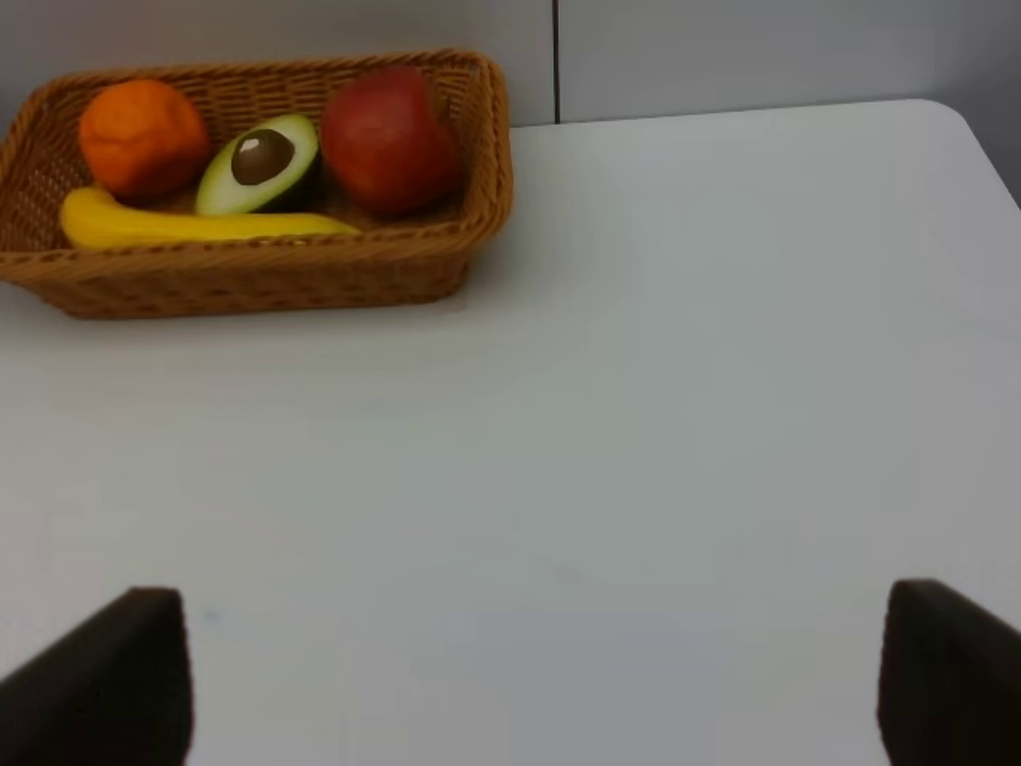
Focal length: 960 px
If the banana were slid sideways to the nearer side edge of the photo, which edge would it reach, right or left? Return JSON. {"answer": "left"}
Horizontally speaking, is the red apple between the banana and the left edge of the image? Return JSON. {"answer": "no"}
